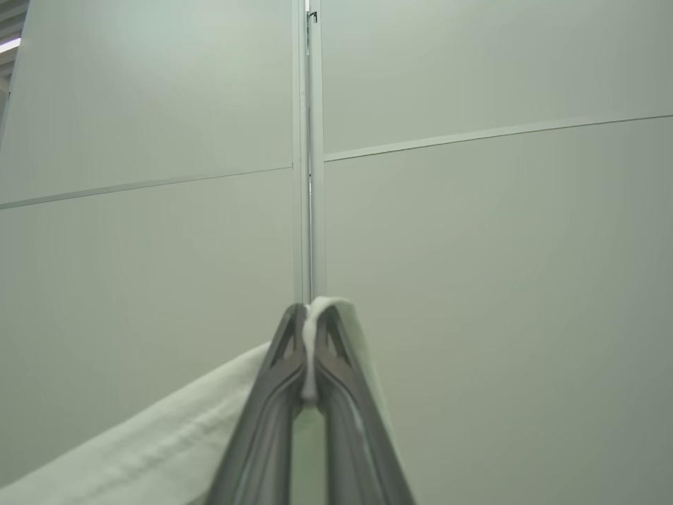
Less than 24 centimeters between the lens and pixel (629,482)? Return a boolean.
False
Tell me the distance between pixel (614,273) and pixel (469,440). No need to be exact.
~39 centimeters
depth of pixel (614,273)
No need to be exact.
~64 centimeters
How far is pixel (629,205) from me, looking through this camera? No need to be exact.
~66 centimeters
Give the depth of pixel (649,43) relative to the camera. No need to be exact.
~72 centimeters
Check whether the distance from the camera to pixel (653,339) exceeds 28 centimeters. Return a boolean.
True
